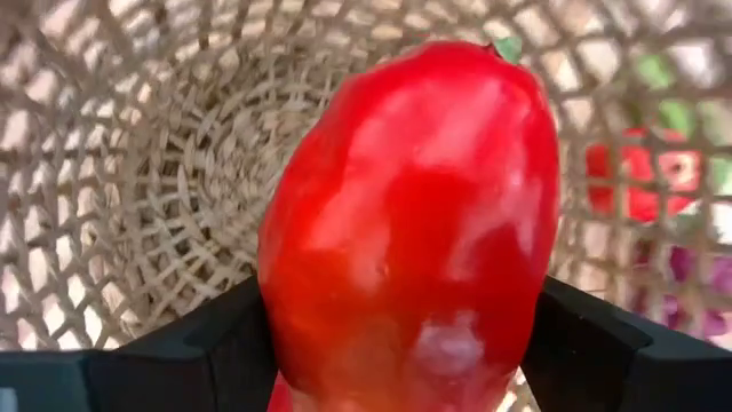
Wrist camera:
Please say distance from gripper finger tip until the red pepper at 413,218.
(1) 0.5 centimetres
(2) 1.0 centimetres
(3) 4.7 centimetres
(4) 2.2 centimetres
3
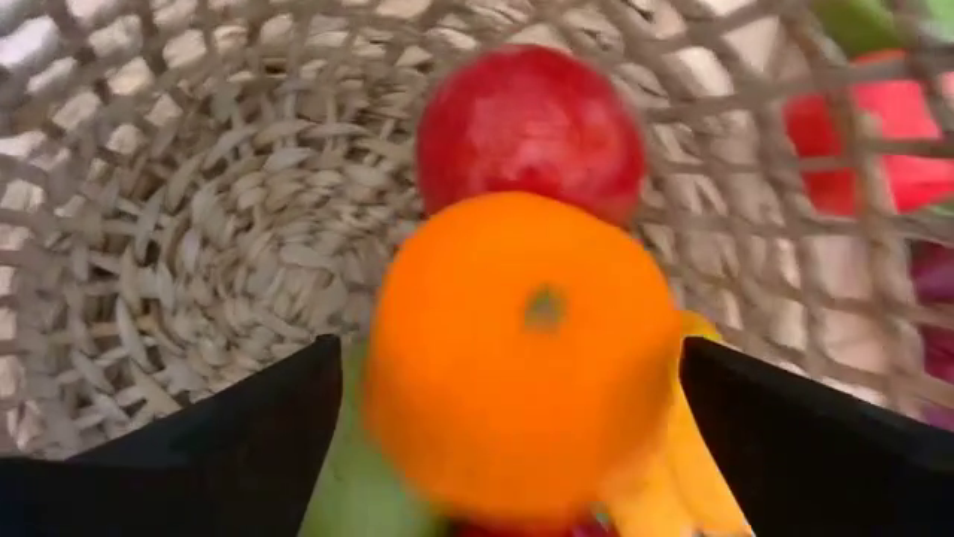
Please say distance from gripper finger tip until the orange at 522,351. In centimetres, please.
0.8 centimetres
